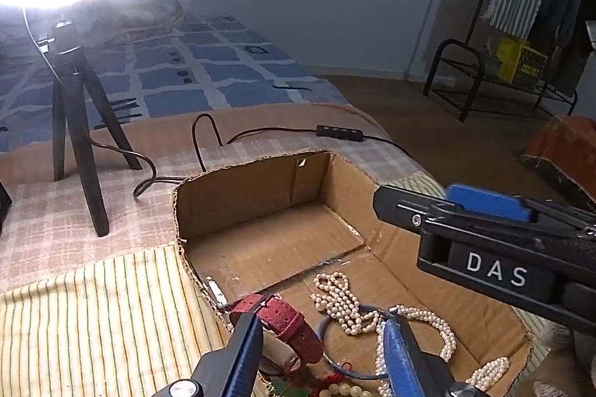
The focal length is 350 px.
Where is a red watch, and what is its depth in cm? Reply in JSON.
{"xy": [289, 326], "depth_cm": 19.4}
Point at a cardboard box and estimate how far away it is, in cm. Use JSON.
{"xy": [270, 223], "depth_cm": 33.2}
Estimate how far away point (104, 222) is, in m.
0.298
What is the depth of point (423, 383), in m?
0.081
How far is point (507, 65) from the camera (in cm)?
168.1
